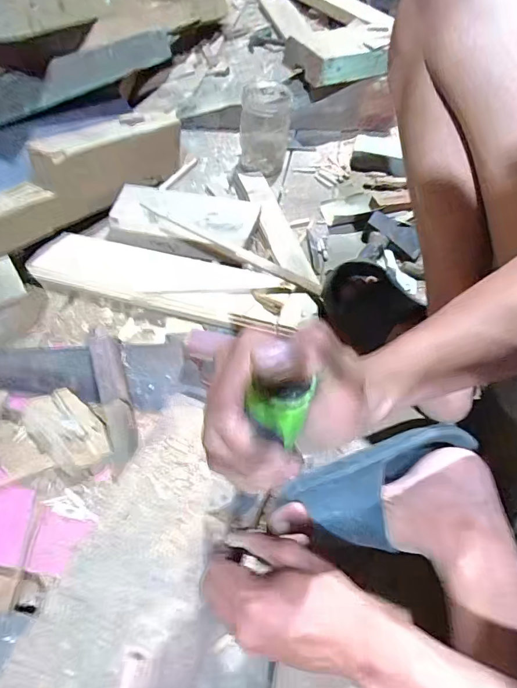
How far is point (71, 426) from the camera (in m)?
0.504
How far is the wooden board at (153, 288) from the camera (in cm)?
65.0
